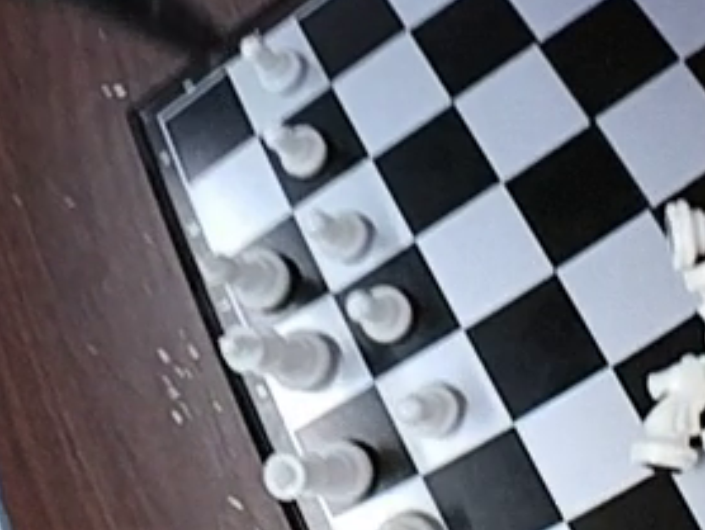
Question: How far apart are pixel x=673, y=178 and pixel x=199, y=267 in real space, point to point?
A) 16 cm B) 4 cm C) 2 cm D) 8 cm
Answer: A

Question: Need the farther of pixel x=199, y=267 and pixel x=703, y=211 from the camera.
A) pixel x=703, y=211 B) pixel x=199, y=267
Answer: B

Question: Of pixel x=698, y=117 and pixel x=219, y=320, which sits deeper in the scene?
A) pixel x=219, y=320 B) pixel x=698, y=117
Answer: A

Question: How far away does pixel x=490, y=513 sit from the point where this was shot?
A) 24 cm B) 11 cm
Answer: A

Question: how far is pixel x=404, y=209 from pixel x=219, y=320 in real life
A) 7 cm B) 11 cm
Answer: A

